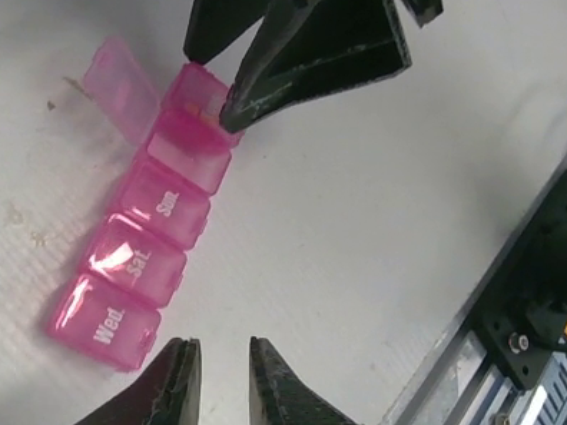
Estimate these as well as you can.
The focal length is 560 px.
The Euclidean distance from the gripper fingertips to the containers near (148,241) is 9.9 centimeters.
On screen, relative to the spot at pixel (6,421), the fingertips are higher.
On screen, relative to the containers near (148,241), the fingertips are lower.
